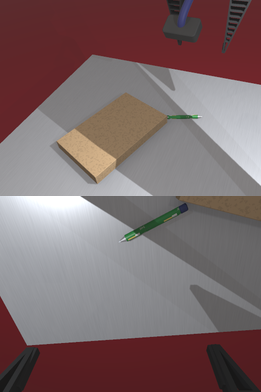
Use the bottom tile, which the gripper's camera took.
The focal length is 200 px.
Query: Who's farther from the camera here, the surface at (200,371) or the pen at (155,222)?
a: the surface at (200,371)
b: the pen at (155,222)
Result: a
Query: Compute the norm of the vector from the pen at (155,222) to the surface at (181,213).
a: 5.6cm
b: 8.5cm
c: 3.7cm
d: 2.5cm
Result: c
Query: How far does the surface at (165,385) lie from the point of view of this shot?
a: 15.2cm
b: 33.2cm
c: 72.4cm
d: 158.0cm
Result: d
